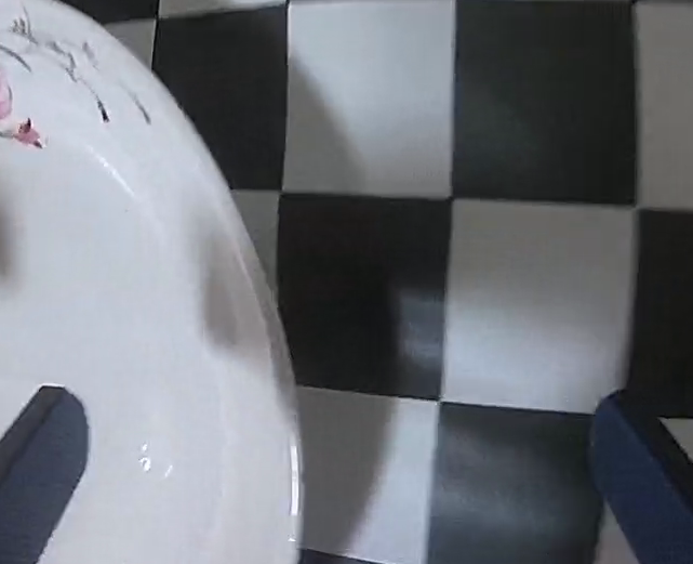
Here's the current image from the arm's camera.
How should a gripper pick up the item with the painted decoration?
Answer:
Gently, by its rim
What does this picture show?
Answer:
A glossy white dish with a painted floral pattern sits on a black-and-white checkered surface, with two dark blue gripper fingers at the lower edges.
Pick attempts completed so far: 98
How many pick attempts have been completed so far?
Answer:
98 pick attempts have been completed so far.
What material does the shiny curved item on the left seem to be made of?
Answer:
Glazed ceramic or porcelain
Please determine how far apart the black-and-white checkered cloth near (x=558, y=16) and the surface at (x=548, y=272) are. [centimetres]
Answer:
Going straight from the black-and-white checkered cloth near (x=558, y=16) to the surface at (x=548, y=272) covers 5.8 cm.
